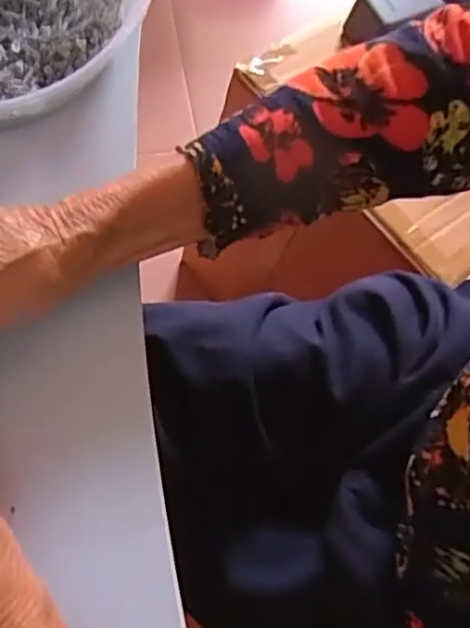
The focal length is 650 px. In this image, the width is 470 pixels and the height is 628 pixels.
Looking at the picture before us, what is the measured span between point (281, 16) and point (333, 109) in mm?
1445

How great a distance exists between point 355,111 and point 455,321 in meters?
0.199

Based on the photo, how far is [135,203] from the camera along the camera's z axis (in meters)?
0.275

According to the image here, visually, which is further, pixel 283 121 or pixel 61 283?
pixel 283 121

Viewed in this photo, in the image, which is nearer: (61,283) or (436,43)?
(61,283)

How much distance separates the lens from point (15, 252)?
0.244 metres

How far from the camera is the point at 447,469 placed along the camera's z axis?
1.242 feet

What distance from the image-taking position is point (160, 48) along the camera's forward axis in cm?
134.7

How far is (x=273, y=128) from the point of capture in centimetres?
29.9

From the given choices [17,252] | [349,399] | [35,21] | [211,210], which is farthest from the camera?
[349,399]

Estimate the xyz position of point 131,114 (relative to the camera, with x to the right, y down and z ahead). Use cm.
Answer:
(-5.8, -10.9, 35.1)

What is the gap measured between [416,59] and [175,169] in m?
0.119

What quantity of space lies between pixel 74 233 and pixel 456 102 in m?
0.180

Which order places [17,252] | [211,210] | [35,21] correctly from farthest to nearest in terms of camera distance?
[35,21], [211,210], [17,252]

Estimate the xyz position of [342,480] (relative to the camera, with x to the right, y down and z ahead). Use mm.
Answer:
(63, 103, 424)

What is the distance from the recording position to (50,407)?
0.293 m

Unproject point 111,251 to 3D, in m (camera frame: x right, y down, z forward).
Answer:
(-0.054, -0.027, 0.278)

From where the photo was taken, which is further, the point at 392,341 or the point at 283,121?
the point at 392,341

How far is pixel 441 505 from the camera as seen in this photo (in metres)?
0.376

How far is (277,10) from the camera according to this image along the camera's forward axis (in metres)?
1.596

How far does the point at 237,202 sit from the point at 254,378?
0.511 ft

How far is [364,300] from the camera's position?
47.3 cm
